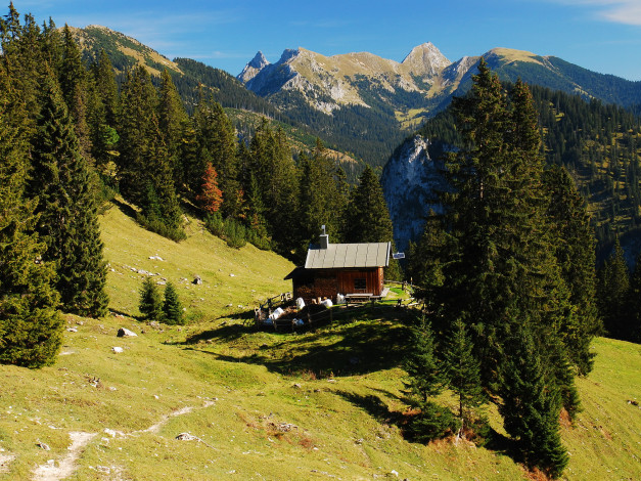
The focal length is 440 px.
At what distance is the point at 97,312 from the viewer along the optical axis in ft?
106

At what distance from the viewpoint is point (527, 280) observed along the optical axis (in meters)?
26.5

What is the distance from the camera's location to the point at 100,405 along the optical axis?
1636cm

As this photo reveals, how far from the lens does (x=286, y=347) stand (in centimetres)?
3253

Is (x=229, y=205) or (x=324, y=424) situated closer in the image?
(x=324, y=424)

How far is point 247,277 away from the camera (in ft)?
191

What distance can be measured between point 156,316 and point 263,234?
137 ft

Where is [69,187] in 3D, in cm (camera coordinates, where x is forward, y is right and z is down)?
(3210, -1831, -383)

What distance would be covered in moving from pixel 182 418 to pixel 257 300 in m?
30.5

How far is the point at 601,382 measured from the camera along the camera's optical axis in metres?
40.3

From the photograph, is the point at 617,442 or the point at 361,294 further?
the point at 361,294

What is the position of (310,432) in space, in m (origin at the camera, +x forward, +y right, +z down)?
(19.36, -0.45, 8.41)

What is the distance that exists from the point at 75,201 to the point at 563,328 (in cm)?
3932

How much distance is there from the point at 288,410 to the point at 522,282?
617 inches

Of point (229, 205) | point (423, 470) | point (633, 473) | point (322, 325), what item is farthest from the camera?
point (229, 205)

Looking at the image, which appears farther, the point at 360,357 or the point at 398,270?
the point at 398,270

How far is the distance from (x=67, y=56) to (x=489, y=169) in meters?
80.1

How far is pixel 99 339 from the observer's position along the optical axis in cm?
2698

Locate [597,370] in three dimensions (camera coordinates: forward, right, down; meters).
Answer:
(43.53, 27.32, 12.86)

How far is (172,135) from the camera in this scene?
74.0m

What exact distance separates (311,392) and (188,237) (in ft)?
150

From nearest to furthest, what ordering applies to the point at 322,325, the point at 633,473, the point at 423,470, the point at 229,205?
the point at 423,470 → the point at 633,473 → the point at 322,325 → the point at 229,205

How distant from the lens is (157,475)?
11877 millimetres
